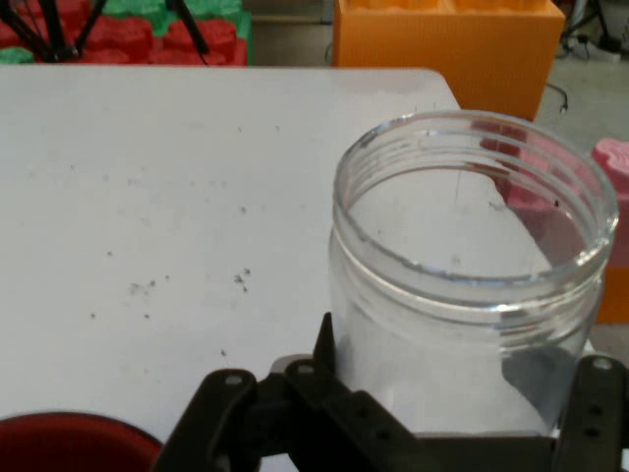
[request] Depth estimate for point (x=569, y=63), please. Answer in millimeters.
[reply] 2360 millimeters
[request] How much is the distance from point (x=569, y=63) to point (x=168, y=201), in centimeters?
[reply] 225.0 centimeters
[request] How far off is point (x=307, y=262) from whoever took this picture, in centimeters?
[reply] 46.2 centimeters
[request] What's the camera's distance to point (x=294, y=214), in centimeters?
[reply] 51.2 centimeters
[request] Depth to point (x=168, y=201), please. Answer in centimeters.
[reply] 52.6 centimeters
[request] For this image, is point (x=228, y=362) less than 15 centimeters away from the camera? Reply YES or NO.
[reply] NO
